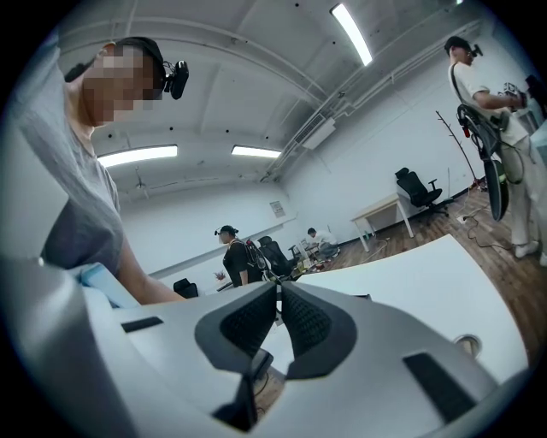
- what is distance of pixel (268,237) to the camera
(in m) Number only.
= 2.35
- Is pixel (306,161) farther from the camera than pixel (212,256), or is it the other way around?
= pixel (306,161)
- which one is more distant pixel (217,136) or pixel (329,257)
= pixel (329,257)
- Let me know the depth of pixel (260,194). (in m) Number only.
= 3.83
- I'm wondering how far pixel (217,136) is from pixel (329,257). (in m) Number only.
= 3.52
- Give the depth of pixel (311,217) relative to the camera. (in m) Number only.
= 3.88
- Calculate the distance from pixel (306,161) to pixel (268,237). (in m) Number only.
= 2.53
